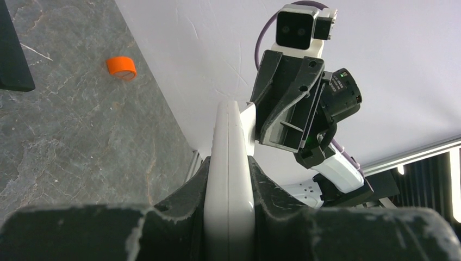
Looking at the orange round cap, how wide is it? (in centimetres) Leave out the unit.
5.5
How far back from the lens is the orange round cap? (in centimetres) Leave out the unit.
49.3
